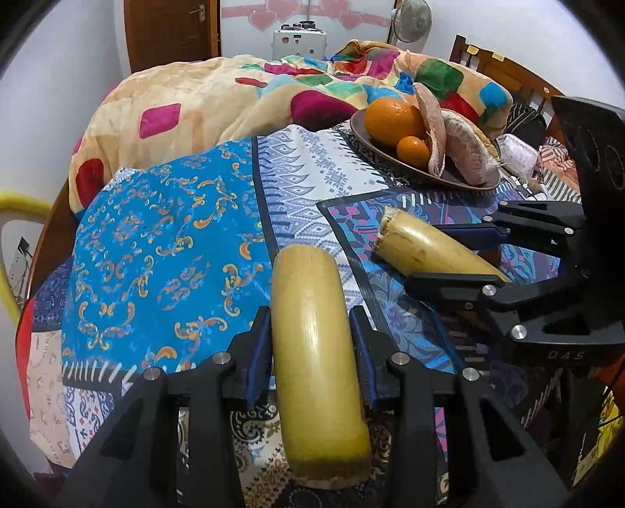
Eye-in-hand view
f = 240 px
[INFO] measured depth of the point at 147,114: 35 cm
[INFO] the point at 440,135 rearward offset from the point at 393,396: 13 cm
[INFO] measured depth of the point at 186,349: 11 cm
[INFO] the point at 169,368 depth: 10 cm
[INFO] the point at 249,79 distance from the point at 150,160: 32 cm
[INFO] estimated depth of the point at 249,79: 47 cm
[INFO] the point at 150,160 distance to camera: 35 cm
